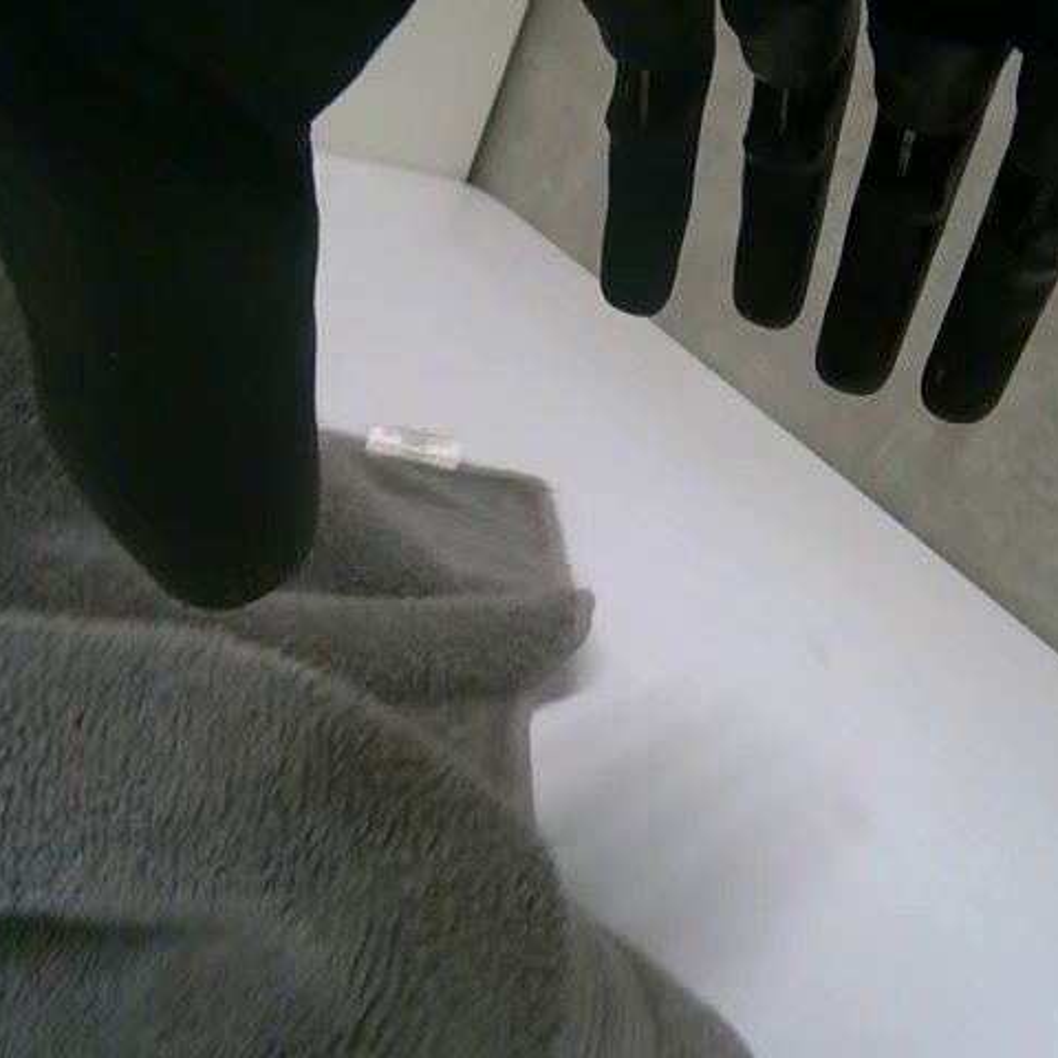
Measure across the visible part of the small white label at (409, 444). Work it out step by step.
Real span ≈ 5.2 cm
Edge pixels: (366, 435), (463, 456)
Span in pixels = √((463 − 366)² + (456 − 435)²) = 99 px
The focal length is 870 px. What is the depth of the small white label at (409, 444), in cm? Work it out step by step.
Distance from the camera = focal length × real span ÷ span in pixels = 870 × 5.2 ÷ 99 = 45.7 cm
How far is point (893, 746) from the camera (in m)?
0.44
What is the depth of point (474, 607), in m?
0.33
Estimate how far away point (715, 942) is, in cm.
29.9
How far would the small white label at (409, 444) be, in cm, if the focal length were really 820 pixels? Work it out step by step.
Distance from the camera = focal length × real span ÷ span in pixels = 820 × 5.2 ÷ 99 = 43.1 cm
